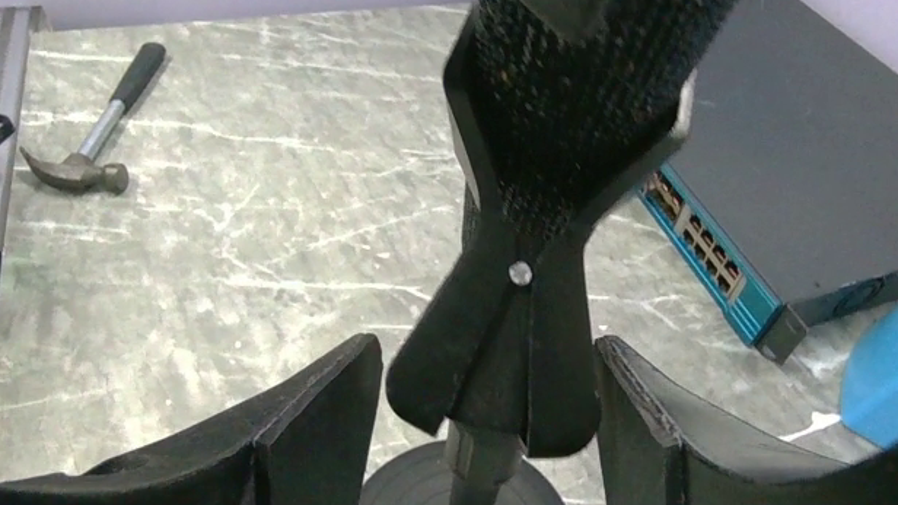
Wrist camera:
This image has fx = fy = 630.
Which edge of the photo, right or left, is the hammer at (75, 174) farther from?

Right

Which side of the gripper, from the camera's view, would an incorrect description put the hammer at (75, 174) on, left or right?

Right

